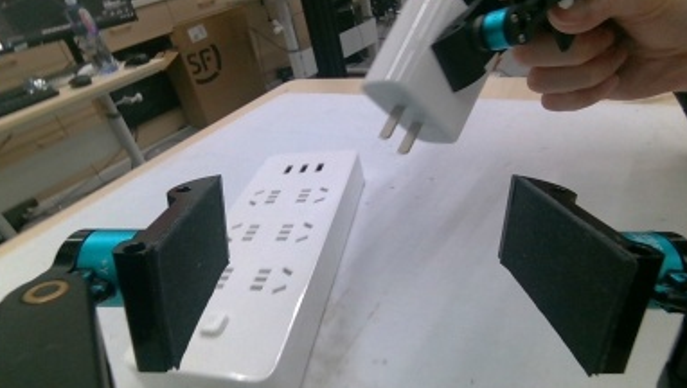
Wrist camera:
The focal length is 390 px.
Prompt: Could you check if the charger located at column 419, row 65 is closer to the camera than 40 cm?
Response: Yes

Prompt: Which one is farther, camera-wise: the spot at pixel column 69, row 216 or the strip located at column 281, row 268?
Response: The spot at pixel column 69, row 216

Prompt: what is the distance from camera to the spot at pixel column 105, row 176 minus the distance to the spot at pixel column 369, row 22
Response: -78.4 cm

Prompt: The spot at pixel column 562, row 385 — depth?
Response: 17.2 cm

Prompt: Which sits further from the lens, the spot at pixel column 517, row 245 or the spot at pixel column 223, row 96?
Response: The spot at pixel column 223, row 96

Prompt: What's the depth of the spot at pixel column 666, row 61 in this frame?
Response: 22.7 cm

